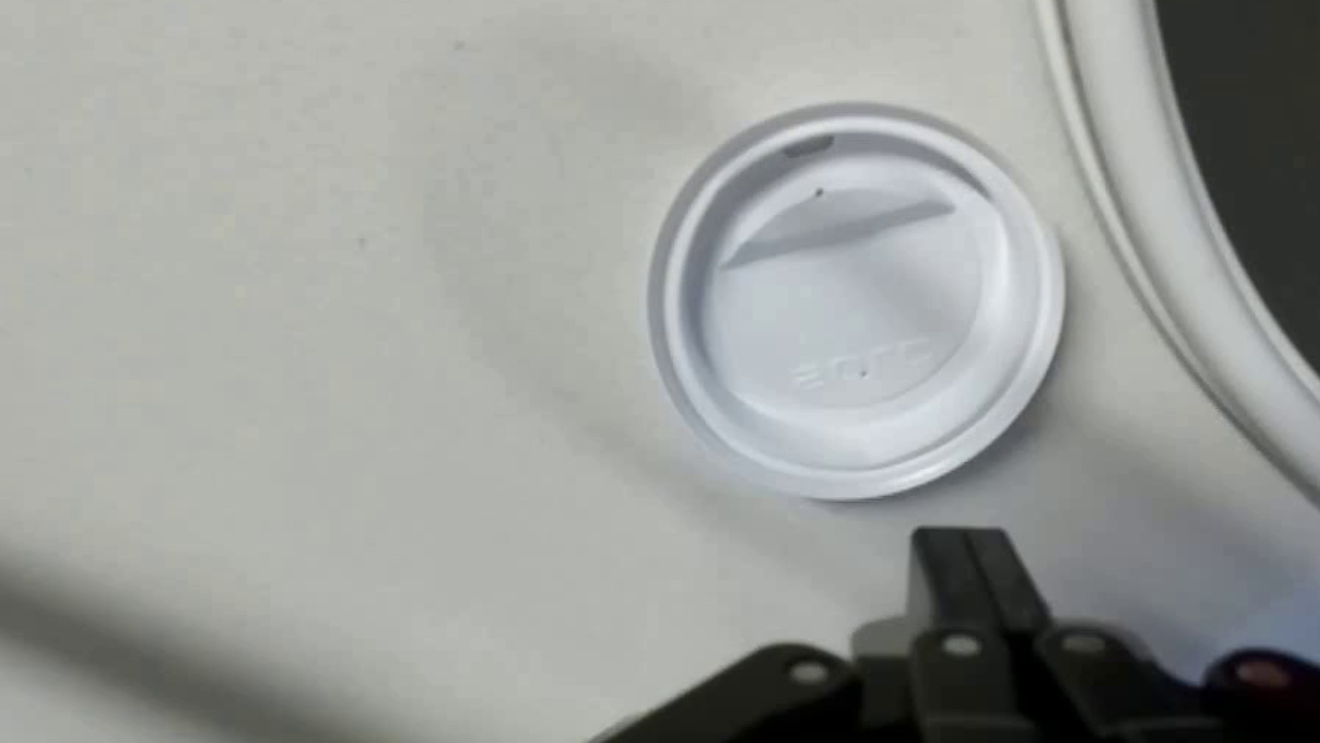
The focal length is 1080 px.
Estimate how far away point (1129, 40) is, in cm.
19.1
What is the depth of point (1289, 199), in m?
0.217
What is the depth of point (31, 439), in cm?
26.4
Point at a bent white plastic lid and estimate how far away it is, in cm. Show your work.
Location: (853, 289)
Edges: (650, 301), (1062, 301)
Apparent span = 1062 − 650 = 412 px
Physical span ≈ 9.3 cm
Depth = focal length × physical span ÷ apparent span = 1080 × 9.3 ÷ 412 = 24.4 cm
